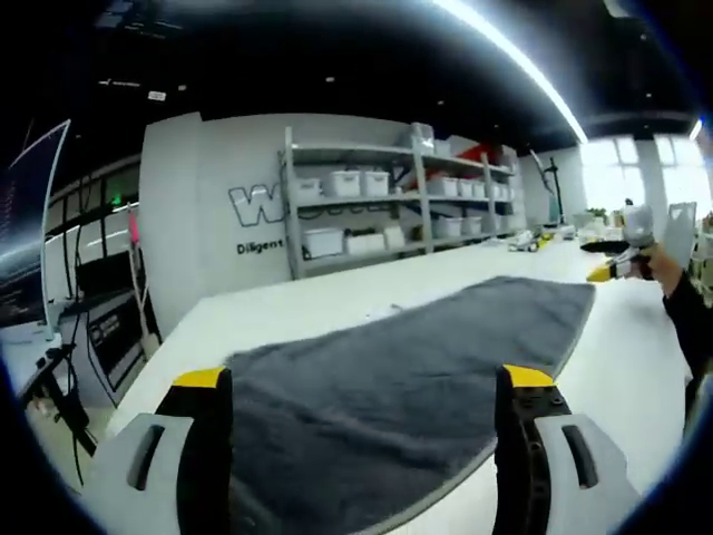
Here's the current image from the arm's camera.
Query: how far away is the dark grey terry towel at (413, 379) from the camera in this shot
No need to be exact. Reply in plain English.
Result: About 0.25 m from the camera.
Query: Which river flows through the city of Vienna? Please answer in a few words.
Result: The Danube River
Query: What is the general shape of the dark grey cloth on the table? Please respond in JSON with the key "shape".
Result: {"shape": "rectangular"}
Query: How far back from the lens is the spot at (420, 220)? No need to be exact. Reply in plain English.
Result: I'd estimate 3.31 m.
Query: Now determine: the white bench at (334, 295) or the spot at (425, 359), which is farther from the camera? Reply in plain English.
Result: Probably the white bench at (334, 295).
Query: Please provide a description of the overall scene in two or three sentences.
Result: The photo shows an indoor workspace in which a dark grey cloth is spread over a long white table, with two yellow-tipped gripper fingers in the foreground. Metal shelves holding white containers stand against a white wall behind the table. A person's arm is visible at the right, and bright windows can be seen in the background.
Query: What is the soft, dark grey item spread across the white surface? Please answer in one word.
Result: Towel
